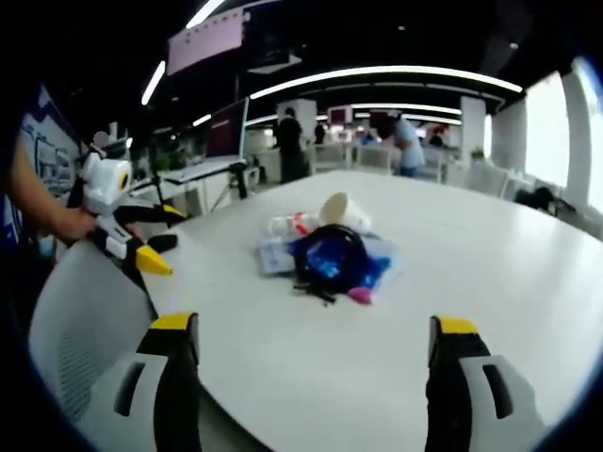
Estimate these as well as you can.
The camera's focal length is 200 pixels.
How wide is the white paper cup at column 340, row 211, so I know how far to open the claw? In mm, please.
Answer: 46 mm
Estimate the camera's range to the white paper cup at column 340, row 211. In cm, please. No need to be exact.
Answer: 33 cm
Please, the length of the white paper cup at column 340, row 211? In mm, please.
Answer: 90 mm
